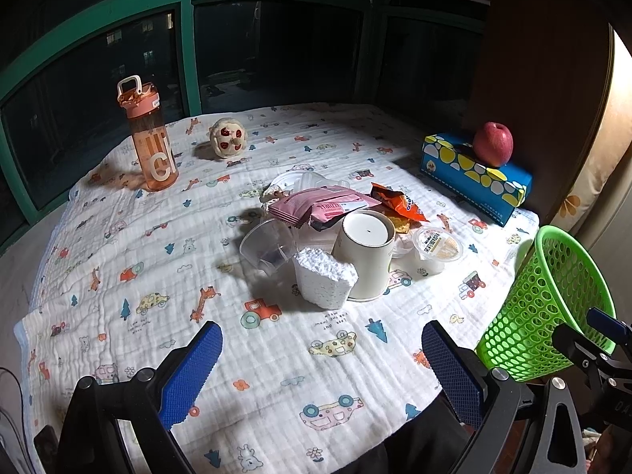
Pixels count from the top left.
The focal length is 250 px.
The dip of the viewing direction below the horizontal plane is 45 deg.
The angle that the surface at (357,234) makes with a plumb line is 78 deg.
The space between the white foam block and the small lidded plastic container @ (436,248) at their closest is 10.4 centimetres.
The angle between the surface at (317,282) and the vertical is 0 deg.
